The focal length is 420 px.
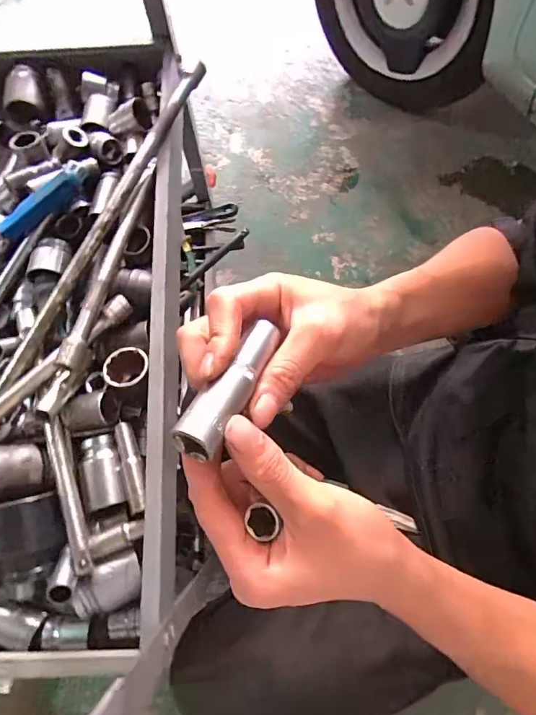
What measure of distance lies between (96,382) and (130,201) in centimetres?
19.7

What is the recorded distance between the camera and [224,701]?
1.445 feet

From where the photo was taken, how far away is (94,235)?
1.342ft

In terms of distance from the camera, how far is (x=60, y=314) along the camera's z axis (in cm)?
39.7

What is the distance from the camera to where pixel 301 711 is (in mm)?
453

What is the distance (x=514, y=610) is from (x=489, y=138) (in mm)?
1083

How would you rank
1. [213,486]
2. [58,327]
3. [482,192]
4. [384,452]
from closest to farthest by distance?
[213,486] < [58,327] < [384,452] < [482,192]

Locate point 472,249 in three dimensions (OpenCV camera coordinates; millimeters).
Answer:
(171, -90, 355)

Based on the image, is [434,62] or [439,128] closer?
[434,62]

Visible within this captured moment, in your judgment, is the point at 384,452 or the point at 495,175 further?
the point at 495,175

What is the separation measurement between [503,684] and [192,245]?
0.73 meters

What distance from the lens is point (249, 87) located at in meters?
1.19

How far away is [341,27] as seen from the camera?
0.95m

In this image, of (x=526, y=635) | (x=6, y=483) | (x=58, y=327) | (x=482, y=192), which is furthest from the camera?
(x=482, y=192)

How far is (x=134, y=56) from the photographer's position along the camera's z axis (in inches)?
20.80

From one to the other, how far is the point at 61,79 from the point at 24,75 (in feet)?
0.14

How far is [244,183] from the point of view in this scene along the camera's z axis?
104.0cm

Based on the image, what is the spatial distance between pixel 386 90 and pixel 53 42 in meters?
1.40

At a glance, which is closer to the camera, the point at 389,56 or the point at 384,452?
the point at 384,452

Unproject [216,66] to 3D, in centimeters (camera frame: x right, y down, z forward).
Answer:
(-13.1, -74.3, 105.5)

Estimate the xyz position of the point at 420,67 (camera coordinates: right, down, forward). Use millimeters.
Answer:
(349, -666, 959)

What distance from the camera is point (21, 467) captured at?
352 millimetres

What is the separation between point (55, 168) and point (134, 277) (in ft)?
0.57
